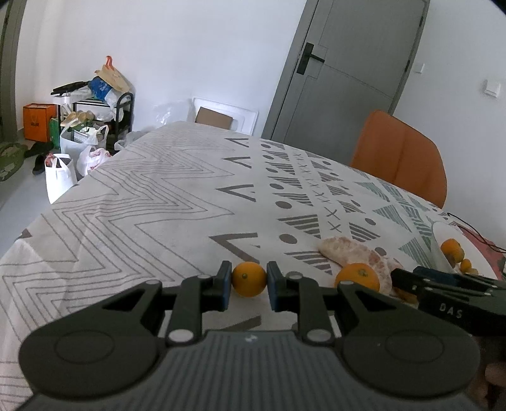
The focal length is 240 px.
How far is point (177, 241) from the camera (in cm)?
18.4
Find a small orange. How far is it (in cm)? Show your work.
Position in the image: (249, 279)
Edge pixels: (249, 261), (249, 297)
Span in pixels = 297 - 261 = 36 px
Actual span ≈ 2.2 cm
Depth = focal length * actual span / span in pixels = 240 * 2.2 / 36 = 14.7 cm
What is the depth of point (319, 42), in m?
1.236
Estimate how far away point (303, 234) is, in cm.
24.2
